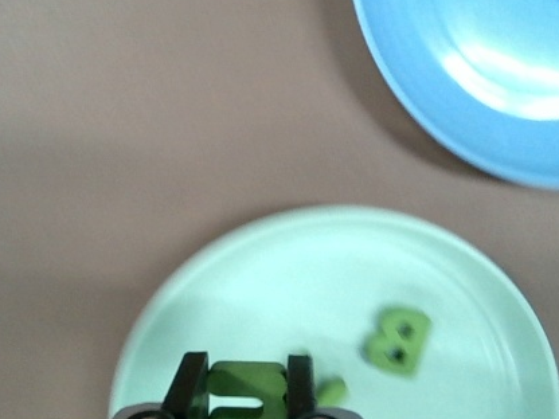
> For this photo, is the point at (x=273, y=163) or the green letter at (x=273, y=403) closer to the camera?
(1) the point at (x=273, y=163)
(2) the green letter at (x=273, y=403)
(2) the green letter at (x=273, y=403)
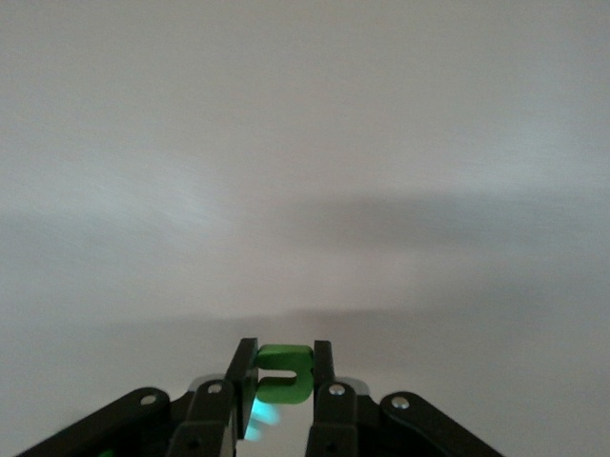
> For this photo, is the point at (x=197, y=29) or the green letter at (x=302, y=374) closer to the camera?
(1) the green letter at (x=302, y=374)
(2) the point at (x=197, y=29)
(1) the green letter at (x=302, y=374)
